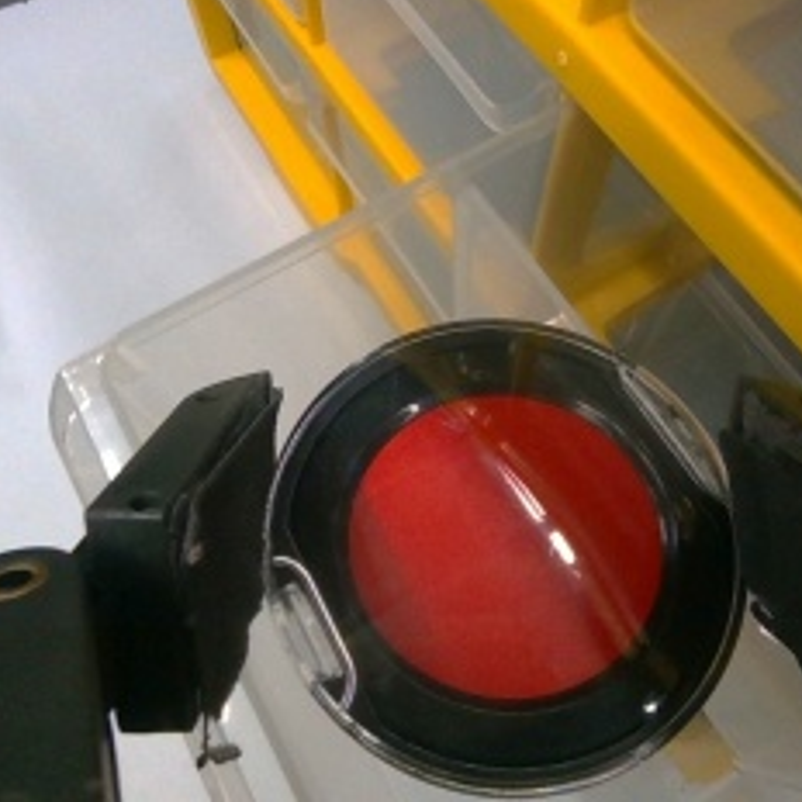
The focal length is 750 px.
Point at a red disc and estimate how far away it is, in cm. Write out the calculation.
Location: (502, 520)
Edge pixels: (396, 436), (616, 656)
Apparent size = √((616 − 396)² + (656 − 436)²) = 311 px
True size ≈ 3.3 cm
Distance from the camera = focal length × true size ÷ apparent size = 750 × 3.3 ÷ 311 = 8.0 cm
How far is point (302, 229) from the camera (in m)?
0.361
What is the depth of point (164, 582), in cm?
6.6
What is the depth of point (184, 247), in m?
0.358
